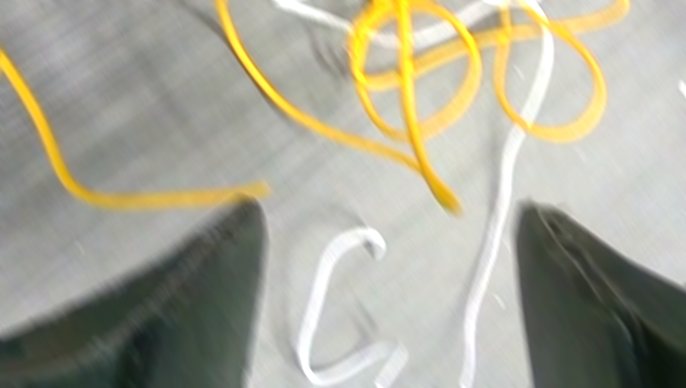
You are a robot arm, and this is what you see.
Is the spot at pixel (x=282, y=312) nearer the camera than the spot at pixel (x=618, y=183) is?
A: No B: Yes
B
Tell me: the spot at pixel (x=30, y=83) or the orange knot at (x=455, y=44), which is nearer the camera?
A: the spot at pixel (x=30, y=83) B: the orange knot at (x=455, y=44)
A
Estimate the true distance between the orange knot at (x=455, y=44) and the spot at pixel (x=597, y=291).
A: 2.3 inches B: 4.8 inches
B
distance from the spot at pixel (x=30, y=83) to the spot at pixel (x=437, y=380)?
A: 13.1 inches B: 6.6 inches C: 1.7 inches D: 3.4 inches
B
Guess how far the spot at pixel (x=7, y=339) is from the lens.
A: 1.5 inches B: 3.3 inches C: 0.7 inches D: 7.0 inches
B
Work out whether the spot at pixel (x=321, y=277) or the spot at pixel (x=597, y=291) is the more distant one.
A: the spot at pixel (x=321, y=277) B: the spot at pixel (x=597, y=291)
A
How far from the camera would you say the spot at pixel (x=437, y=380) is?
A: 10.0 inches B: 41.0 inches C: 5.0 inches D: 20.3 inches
A
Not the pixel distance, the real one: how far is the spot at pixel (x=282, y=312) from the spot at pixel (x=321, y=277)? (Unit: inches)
0.6 inches
